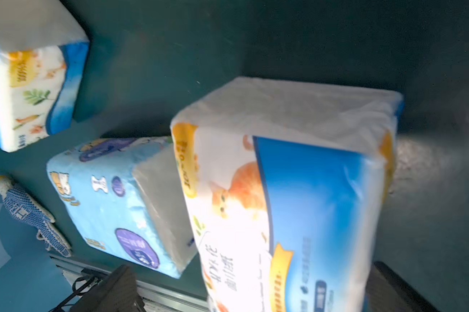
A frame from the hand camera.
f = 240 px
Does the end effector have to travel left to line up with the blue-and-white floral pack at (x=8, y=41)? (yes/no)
yes

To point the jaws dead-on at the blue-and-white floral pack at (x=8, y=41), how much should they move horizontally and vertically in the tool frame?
The in-plane displacement from the gripper axis to the blue-and-white floral pack at (x=8, y=41) amounts to 0.159 meters to the left and 0.072 meters up.

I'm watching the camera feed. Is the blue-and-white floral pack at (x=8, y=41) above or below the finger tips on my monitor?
In the frame, the blue-and-white floral pack at (x=8, y=41) is above the finger tips.

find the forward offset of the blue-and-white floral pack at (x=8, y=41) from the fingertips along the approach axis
Along the gripper's pointing direction, the blue-and-white floral pack at (x=8, y=41) lies ahead of the fingertips by 0.108 meters.

